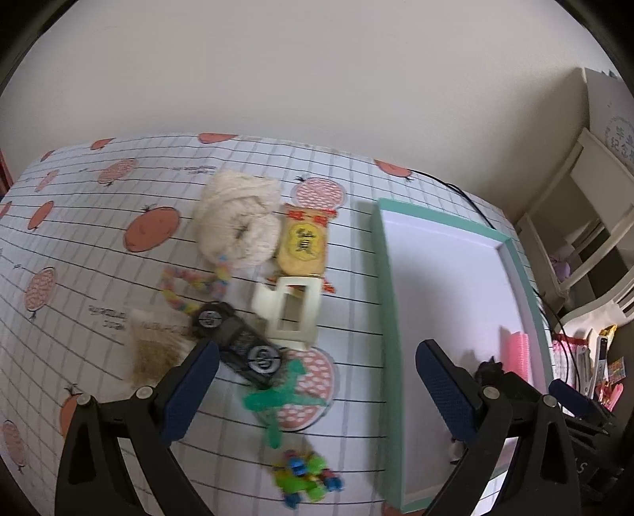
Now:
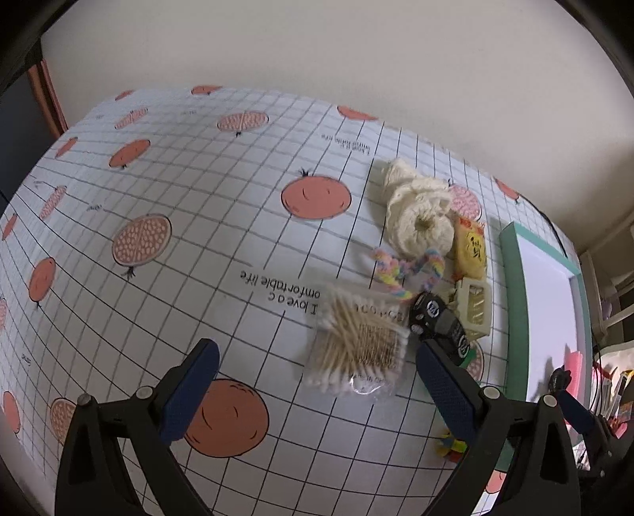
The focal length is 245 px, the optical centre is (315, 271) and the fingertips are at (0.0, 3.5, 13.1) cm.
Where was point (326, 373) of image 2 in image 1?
[126, 385]
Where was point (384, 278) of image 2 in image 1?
[166, 294]
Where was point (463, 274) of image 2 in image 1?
[283, 274]
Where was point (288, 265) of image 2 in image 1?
[118, 295]
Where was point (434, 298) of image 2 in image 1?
[214, 307]
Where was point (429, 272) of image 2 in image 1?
[219, 279]
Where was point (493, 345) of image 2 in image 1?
[354, 352]
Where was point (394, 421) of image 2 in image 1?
[206, 441]
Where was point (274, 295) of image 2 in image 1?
[107, 322]
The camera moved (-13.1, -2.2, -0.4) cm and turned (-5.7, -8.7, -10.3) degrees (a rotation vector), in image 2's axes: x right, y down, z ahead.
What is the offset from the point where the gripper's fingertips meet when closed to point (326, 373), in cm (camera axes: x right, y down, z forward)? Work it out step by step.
In image 1: (126, 385)
Lens distortion: too large to triangulate
Depth by eye ≈ 14.8 cm
Right of the camera ≈ 0.7 cm
Down from the camera ≈ 6.6 cm
Offset = (right, down, depth) − fingertips = (0.7, 6.6, 14.8) − (0.0, 3.5, 13.1) = (0.7, 3.1, 1.7) cm
Between the fingers? no
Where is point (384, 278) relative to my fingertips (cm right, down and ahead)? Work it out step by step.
In image 1: (166, 294)
Lens distortion: too large to triangulate
Depth by eye ≈ 17.1 cm
Right of the camera = (x − centre x) × depth ÷ focal length = (384 − 315) × 17.1 ÷ 245 = 4.8 cm
Down from the camera = (y − centre y) × depth ÷ focal length = (278 − 271) × 17.1 ÷ 245 = 0.5 cm
Offset = (right, down, depth) − fingertips = (4.8, 0.5, 17.1) − (0.0, 3.5, 13.1) = (4.8, -3.0, 4.0) cm
Between the fingers? no
